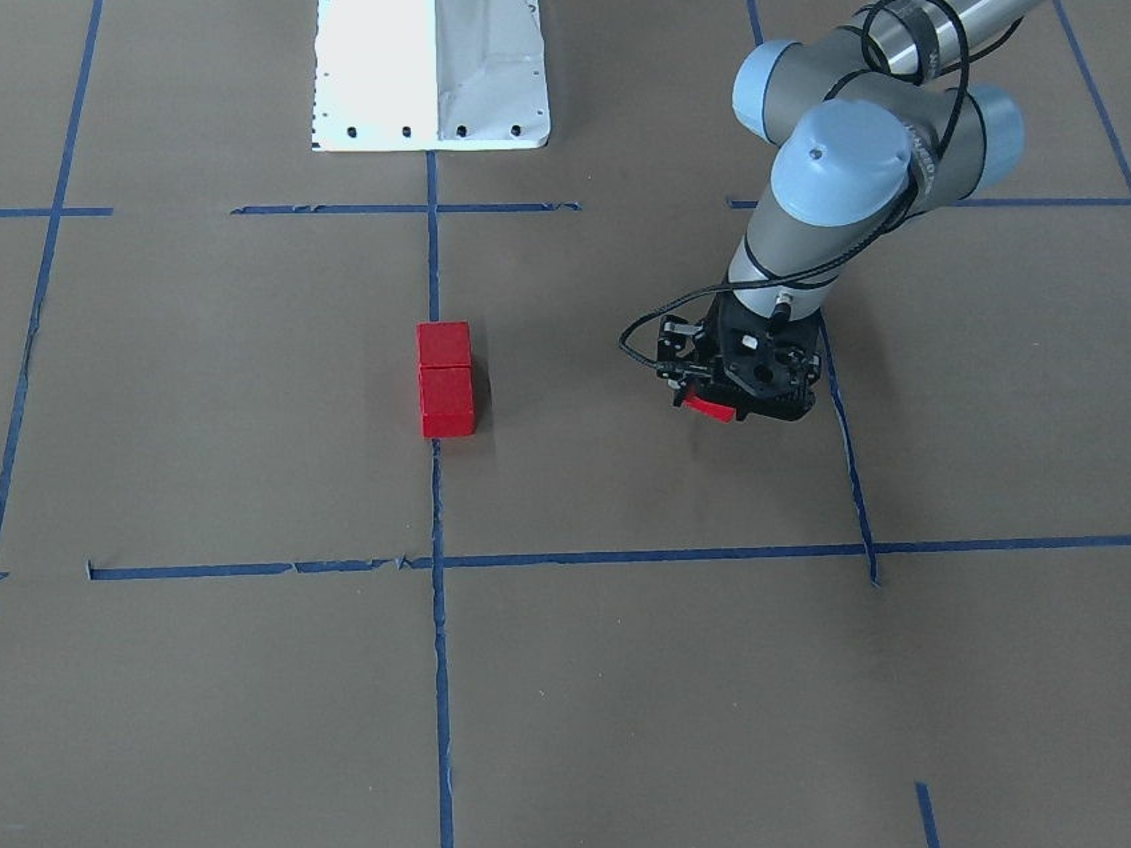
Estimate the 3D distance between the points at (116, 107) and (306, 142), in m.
0.216
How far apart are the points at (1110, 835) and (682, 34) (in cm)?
94.5
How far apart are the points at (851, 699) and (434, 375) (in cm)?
47.1
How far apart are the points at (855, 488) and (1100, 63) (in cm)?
69.4
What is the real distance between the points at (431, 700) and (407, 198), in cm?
53.6
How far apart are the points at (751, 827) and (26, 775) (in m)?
0.593
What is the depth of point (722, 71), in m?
1.097
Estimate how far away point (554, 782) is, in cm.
76.1
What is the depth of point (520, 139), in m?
1.030
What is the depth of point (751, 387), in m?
0.675
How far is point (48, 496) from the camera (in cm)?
84.3
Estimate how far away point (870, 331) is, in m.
0.960
